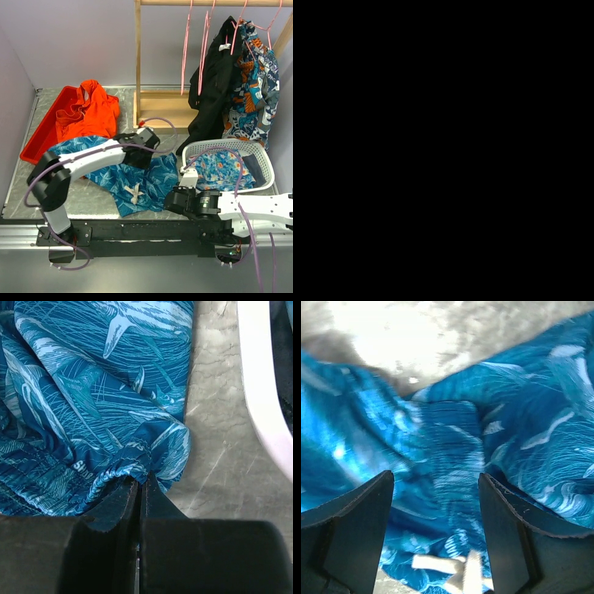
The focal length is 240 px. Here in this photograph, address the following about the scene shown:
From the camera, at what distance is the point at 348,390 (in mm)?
165

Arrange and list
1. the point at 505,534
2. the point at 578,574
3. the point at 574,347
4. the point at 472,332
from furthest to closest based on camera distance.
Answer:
the point at 472,332, the point at 574,347, the point at 505,534, the point at 578,574

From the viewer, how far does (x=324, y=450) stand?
0.156 m

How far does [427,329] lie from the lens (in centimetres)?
18.7

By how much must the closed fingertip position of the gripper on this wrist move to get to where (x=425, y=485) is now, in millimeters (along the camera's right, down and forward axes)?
(-10, 10, 36)

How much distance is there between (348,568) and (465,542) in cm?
13.0

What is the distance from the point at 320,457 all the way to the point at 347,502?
8.1cm

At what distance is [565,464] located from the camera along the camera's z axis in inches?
7.09

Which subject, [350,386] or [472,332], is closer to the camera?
[350,386]

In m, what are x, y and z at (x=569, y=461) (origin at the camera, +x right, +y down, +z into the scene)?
(0.092, 0.011, 0.179)

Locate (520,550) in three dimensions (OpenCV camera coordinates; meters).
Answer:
(0.021, 0.030, 0.069)

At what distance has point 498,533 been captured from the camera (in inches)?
3.85

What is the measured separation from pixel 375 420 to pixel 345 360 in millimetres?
71

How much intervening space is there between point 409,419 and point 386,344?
72mm

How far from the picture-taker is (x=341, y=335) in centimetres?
19.1

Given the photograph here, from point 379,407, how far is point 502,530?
0.386ft

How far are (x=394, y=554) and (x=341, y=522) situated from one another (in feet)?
0.565

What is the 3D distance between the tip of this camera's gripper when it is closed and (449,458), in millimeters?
31

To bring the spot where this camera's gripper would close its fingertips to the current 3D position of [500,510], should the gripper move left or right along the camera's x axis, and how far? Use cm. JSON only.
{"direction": "right", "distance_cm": 2.8}

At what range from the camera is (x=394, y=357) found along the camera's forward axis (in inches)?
7.69

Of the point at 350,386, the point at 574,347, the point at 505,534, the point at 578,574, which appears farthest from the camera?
the point at 350,386

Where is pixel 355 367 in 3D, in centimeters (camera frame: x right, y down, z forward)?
(-7.0, -6.1, 18.0)

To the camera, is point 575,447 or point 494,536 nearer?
point 494,536

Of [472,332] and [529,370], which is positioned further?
[472,332]

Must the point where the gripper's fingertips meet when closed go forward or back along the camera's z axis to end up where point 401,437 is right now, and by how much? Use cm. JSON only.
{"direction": "forward", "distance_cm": 2.1}

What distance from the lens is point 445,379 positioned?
193 mm

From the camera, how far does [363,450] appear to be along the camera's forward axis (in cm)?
16.6
